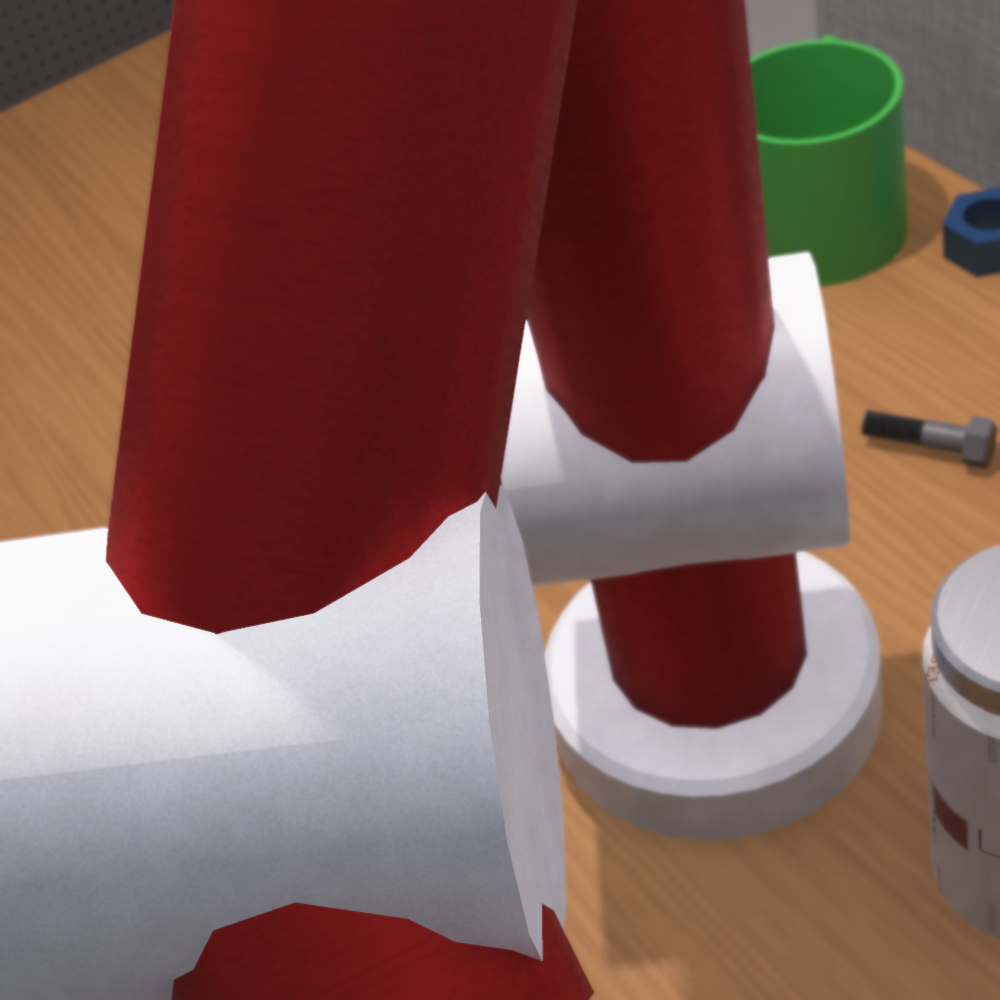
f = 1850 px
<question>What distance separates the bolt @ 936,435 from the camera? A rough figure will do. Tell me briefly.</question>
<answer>77 cm.</answer>
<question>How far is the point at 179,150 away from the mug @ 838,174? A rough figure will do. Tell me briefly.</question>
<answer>About 55 cm, straight-line.</answer>
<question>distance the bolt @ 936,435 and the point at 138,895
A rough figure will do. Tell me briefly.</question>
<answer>Roughly 52 cm in a straight line.</answer>
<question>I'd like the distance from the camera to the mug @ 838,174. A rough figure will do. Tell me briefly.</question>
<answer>I'd say 83 cm.</answer>
